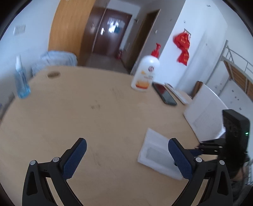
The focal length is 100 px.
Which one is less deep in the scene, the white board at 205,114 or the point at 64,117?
The point at 64,117

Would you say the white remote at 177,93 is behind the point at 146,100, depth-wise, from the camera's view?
Yes

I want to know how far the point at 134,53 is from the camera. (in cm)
254.1 cm

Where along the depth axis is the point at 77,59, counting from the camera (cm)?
121.8 cm

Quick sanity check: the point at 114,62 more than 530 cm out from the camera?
No

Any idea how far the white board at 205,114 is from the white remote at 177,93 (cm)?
25.3 cm

